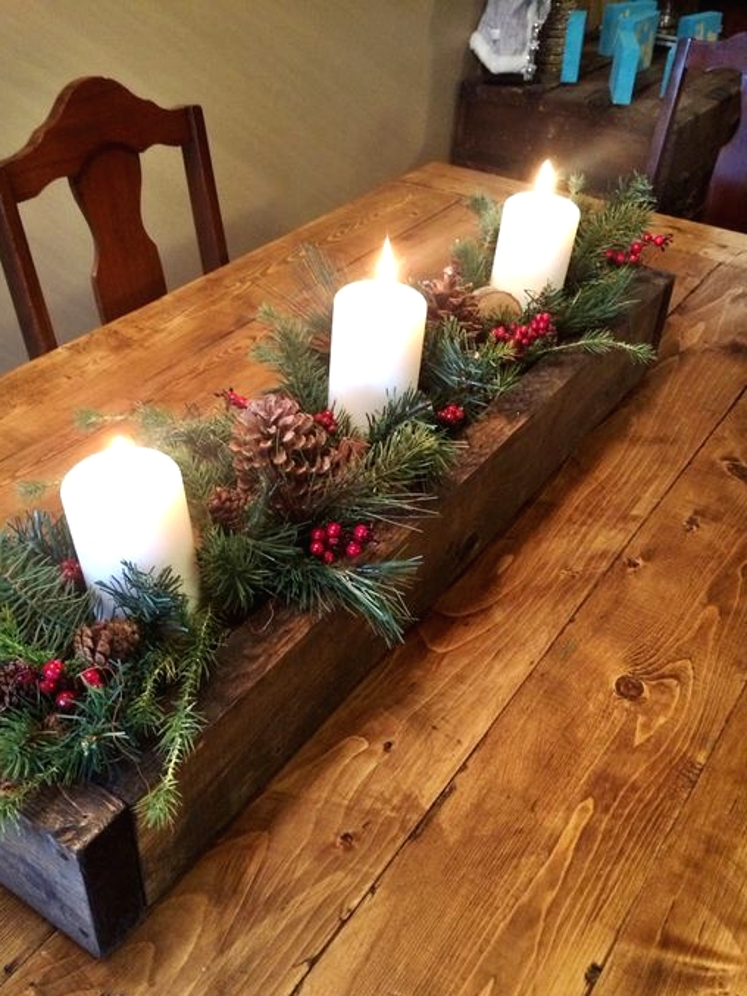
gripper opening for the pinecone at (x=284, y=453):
7.9 centimetres
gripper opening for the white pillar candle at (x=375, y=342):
6.9 centimetres
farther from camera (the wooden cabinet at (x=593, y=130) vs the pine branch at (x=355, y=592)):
the wooden cabinet
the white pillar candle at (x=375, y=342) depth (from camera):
103.5 centimetres
